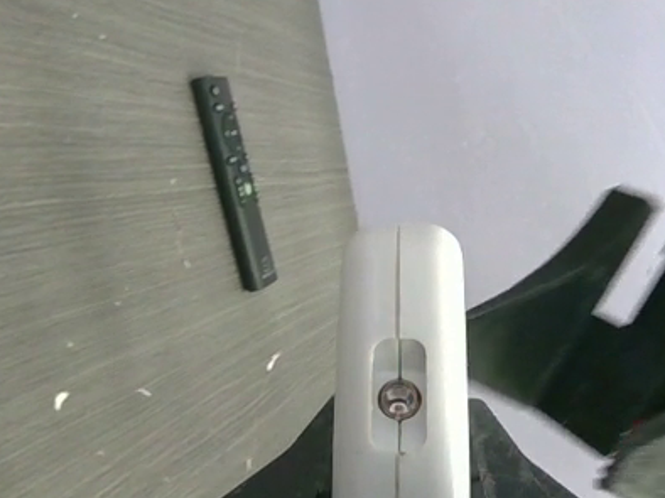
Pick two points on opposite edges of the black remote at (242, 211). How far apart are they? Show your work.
Physical size: about 15.0 cm
Endpoints: (207, 77), (262, 288)
Size in pixels = sqrt((262 - 207)^2 + (288 - 77)^2) = 218 px
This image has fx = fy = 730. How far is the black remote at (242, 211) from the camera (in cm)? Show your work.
Distance = focal length * physical size / size in pixels = 730 * 15.0 / 218 = 50.2 cm
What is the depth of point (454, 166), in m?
0.819
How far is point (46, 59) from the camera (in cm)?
35.7
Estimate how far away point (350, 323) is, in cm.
9.8
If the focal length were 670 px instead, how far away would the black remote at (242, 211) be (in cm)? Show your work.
Distance = focal length * physical size / size in pixels = 670 * 15.0 / 218 = 46.1 cm
